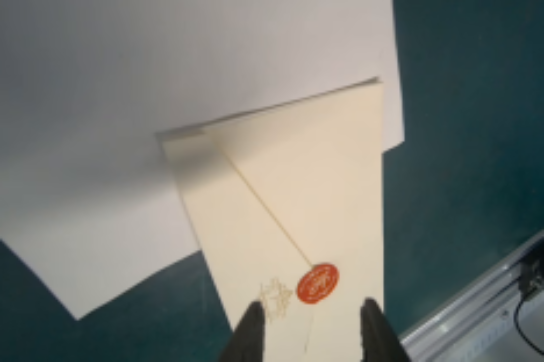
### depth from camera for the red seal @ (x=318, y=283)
18.8 cm, roughly.

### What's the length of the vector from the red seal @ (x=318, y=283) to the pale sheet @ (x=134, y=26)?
It comes to 16.8 cm.

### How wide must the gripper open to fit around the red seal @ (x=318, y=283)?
Probably around 3.0 cm.

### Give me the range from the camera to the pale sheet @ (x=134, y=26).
That's 10.0 cm.

